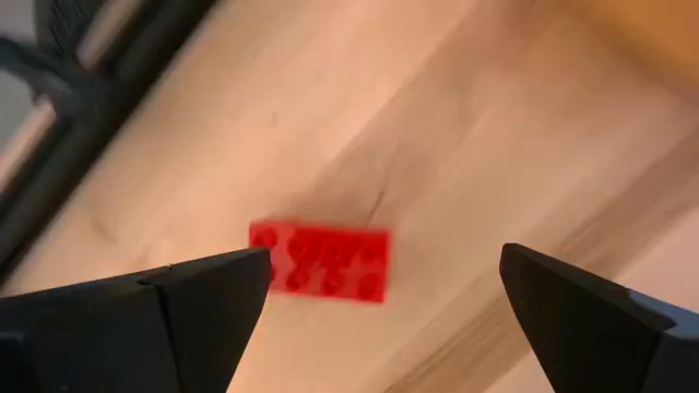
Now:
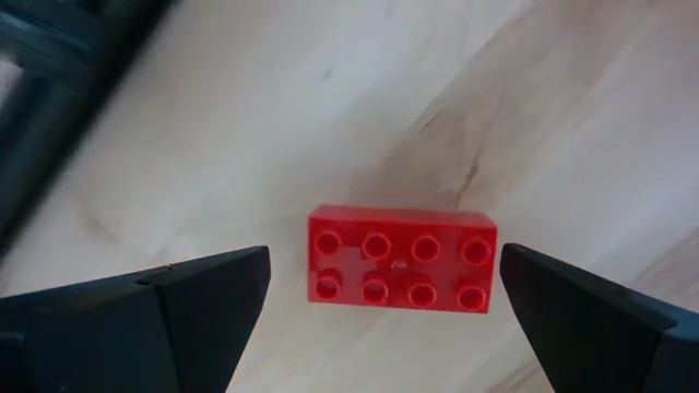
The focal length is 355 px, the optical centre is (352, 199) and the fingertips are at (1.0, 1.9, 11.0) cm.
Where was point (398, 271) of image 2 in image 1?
[323, 268]
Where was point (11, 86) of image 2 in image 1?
[48, 124]
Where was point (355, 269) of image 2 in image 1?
[288, 265]
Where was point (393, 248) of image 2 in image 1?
[320, 251]
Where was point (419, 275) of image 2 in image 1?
[338, 272]
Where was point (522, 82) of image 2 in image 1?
[414, 132]
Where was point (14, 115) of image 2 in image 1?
[48, 145]
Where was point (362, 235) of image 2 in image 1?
[295, 240]
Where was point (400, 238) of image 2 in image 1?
[326, 243]
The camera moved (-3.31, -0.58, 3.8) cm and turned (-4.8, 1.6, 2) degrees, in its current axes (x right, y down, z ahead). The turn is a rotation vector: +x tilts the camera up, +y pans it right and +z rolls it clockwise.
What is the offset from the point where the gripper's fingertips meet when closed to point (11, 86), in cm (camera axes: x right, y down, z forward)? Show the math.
Same point in image 1: (48, 124)
Lens distortion: small
Corrected for the turn = (48, 124) rotated by (4.8, -1.6, -2) degrees = (21, 101)
Shift in y = 101 - 86 = 15 px
Pixels from centre = 101 - 199 = -98 px
Depth = (focal length × move down - pixels from centre × move ahead) / shift = (355 × (-0.58) - (-98) × 3.8) / 15 = (-205.9 - (-372.4)) / 15 = 166.5 / 15 = 11.1 cm
Right of the camera ≈ -10.8 cm
Down from the camera ≈ -3.6 cm
From the fingertips = (right, down, depth) - fingertips = (-10.8, -3.6, 11.1) - (1.0, 1.9, 11.0) = (-11.8, -5.5, 0.1) cm
If I closed now, would that point be between the fingertips? no
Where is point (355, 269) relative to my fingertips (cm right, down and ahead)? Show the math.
Same point in image 1: (288, 265)
Lens distortion: small
Corrected for the turn = (288, 265) rotated by (4.8, -1.6, -2) degrees = (280, 237)
Shift in x = 280 - 355 = -75 px
Pixels from centre = 280 - 352 = -72 px
Depth = (focal length × move right - pixels from centre × move ahead) / shift = (355 × (-3.31) - (-72) × 3.8) / (-75) = (-1175.05 - (-273.6)) / (-75) = -901.45 / (-75) = 12.0 cm
Right of the camera = (x - centre x) × depth / focal length = (355 - 352) × 12.0 / 355 = 0.1 cm
Down from the camera = (y - centre y) × depth / focal length = (269 - 199) × 12.0 / 355 = 2.4 cm
From the fingertips = (right, down, depth) - fingertips = (0.1, 2.4, 12.0) - (1.0, 1.9, 11.0) = (-0.9, 0.5, 1.0) cm
If I closed now, would that point be between the fingertips? maybe
